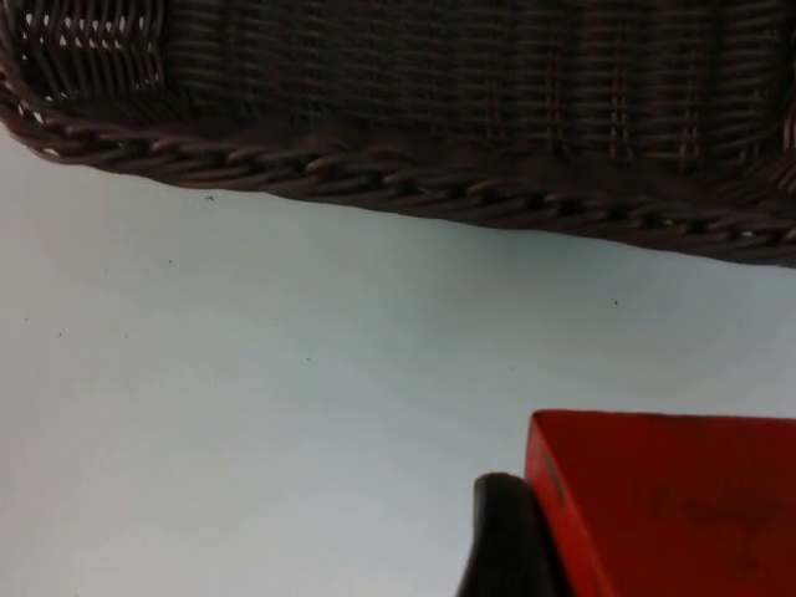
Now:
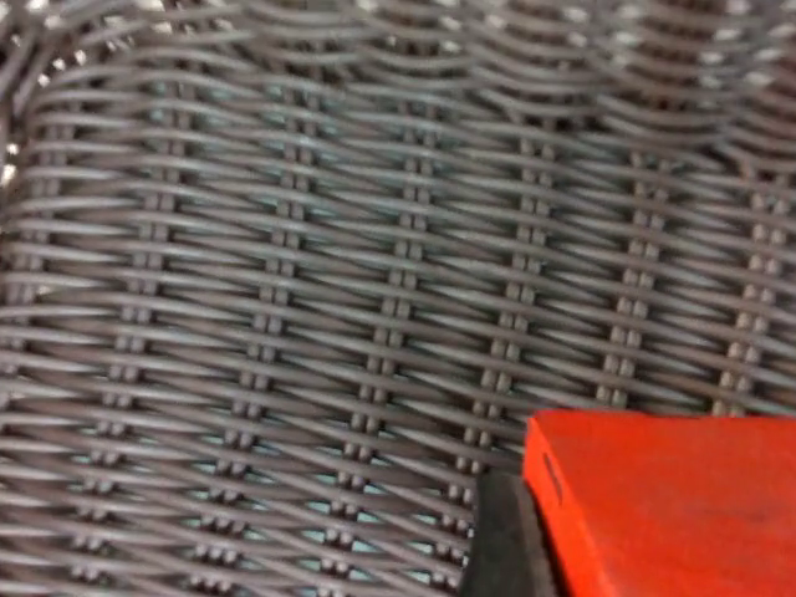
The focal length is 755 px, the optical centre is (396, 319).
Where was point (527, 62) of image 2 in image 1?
out of view
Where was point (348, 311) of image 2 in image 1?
out of view
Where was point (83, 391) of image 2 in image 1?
out of view
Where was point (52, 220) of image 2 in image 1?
out of view
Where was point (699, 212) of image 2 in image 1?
out of view
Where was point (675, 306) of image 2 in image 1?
out of view
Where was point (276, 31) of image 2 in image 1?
out of view
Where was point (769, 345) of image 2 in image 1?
out of view
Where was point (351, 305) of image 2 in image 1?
out of view
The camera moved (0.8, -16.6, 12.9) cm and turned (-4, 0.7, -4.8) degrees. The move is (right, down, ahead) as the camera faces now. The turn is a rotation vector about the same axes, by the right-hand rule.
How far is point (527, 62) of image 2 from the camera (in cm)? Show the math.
In image 1: out of view, so can't triangulate
Depth by eye ≈ 13.1 cm
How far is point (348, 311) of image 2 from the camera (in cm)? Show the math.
In image 1: out of view, so can't triangulate
Depth by eye ≈ 14.1 cm
